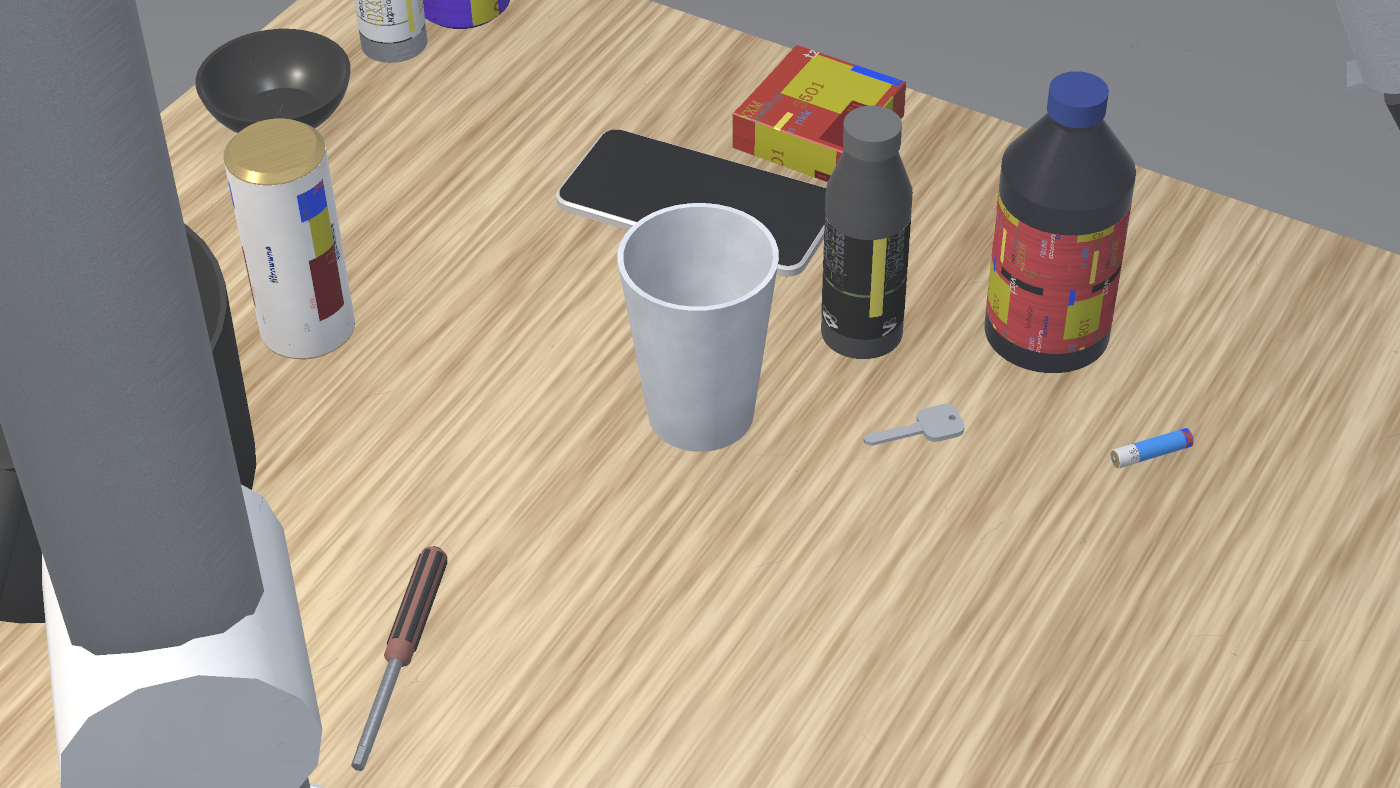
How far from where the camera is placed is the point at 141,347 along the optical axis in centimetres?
69.9

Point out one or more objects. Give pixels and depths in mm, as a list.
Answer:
- bowl (274, 78): 1415 mm
- key (926, 424): 1200 mm

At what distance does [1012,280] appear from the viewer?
1.199 meters

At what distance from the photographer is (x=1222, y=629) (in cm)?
110.4

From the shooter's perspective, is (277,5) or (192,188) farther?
(277,5)

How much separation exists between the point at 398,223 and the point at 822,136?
0.844 feet

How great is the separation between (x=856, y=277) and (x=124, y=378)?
565 mm

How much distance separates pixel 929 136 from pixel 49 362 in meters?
0.783

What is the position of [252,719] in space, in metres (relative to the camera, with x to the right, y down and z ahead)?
(-0.161, 0.117, 0.808)

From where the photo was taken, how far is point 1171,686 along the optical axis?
108.0 centimetres

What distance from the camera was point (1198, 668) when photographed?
108.7cm

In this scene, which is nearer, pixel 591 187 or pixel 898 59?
pixel 591 187

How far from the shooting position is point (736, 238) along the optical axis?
1.164 metres

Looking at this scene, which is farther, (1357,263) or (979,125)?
(979,125)

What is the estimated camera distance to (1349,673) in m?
1.084

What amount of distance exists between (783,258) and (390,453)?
25.7cm

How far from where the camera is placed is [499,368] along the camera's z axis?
4.068 feet

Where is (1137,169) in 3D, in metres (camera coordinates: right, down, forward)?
(0.264, -0.136, 1.353)
